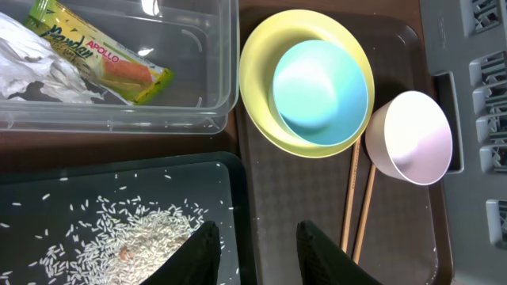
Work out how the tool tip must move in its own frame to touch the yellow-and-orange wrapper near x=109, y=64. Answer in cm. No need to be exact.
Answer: 15 cm left, 3 cm up, 19 cm forward
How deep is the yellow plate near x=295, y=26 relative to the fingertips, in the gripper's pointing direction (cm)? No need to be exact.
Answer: 29 cm
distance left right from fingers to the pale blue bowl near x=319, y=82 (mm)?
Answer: 84 mm right
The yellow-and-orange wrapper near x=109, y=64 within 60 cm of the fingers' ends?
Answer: Yep
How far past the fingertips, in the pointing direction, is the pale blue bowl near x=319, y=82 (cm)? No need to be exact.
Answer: 27 cm
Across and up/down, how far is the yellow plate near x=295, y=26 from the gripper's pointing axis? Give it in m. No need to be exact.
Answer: 0.05 m right, 0.06 m up
